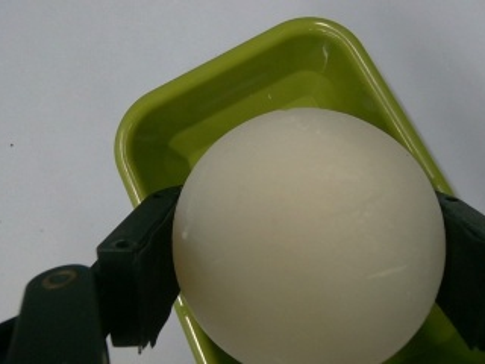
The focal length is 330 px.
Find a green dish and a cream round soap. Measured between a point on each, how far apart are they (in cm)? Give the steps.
Green dish: at (303, 65), depth ~ 12.4 cm
Cream round soap: at (309, 234), depth ~ 6.5 cm
Gap across the image ~ 5.4 cm
Depth gap = 12.4 - 6.5 = 5.9 cm
Distance = sqrt(gap across the image**2 + depth gap**2) = sqrt(5.4**2 + 5.9**2) = 8.0 cm
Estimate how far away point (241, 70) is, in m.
0.116
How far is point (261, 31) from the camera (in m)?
0.154
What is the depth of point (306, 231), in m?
0.065
